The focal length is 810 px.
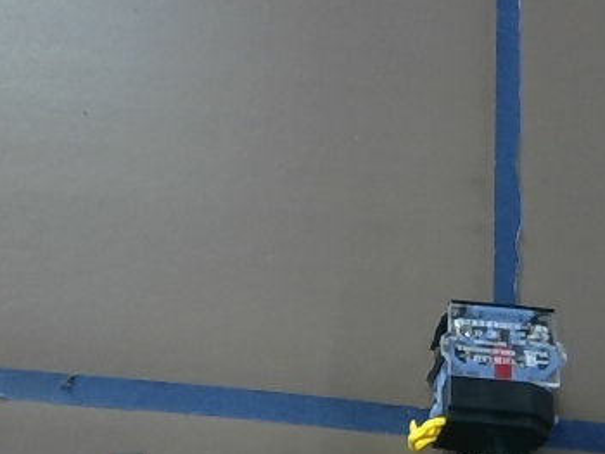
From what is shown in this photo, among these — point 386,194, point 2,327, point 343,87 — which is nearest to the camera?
point 2,327

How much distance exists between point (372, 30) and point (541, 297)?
128mm

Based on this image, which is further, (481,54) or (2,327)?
(481,54)

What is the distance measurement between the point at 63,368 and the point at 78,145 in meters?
0.085

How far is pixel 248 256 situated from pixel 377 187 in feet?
0.175

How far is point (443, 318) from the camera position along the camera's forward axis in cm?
24.5

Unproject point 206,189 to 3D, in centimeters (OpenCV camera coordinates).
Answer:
(-3.4, -1.3, 28.9)

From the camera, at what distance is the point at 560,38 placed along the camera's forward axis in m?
0.326

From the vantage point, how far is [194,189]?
0.948 feet

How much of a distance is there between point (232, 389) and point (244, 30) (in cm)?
14.7

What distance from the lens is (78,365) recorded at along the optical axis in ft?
0.841

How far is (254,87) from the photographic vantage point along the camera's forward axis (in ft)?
1.021

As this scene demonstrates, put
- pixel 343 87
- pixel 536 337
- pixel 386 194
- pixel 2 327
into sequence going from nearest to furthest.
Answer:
1. pixel 536 337
2. pixel 2 327
3. pixel 386 194
4. pixel 343 87

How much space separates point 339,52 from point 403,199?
2.75 inches

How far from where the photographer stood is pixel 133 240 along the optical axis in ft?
0.913

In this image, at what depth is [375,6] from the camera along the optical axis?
0.332 m

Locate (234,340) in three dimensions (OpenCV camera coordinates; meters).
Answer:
(-0.022, 0.037, 0.261)

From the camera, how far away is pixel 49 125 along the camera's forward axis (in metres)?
0.301

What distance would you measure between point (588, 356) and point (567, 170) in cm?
7.3

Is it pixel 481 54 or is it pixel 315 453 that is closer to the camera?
pixel 315 453

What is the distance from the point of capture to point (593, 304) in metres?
0.270

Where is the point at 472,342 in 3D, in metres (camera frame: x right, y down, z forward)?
(0.050, 0.034, 0.232)

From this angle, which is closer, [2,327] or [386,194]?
[2,327]
